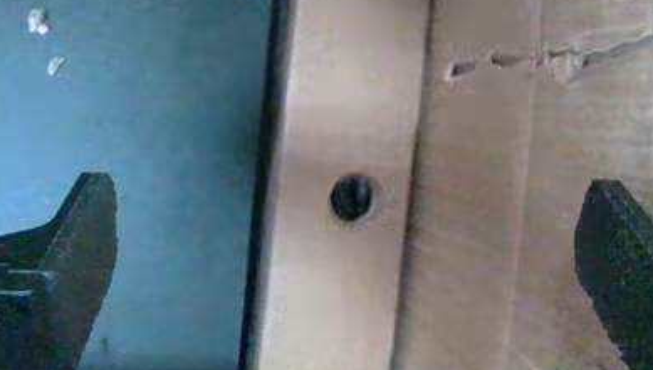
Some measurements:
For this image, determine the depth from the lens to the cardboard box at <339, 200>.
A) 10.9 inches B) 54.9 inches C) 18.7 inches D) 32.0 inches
A) 10.9 inches
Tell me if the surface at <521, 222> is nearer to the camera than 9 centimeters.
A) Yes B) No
B) No
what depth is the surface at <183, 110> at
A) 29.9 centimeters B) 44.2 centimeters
A) 29.9 centimeters
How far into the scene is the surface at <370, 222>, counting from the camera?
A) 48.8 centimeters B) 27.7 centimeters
B) 27.7 centimeters
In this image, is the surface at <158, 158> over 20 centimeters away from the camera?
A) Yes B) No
A) Yes
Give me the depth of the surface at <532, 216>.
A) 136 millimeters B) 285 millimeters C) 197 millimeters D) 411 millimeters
C) 197 millimeters
